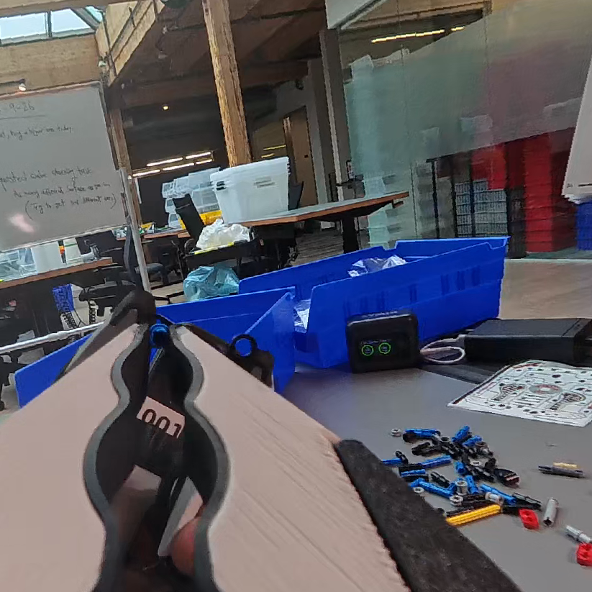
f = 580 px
[request] which is deeper the surface at (552, 339) or the surface at (181, 539)
[reply] The surface at (552, 339)
[request] which is deeper the surface at (253, 477) or the surface at (513, 393)
[reply] The surface at (513, 393)
[request] which is deeper the surface at (142, 472) or the surface at (515, 368)
[reply] The surface at (515, 368)
[request] Please report the distance between the lens and the surface at (500, 549).
[reply] 335 millimetres
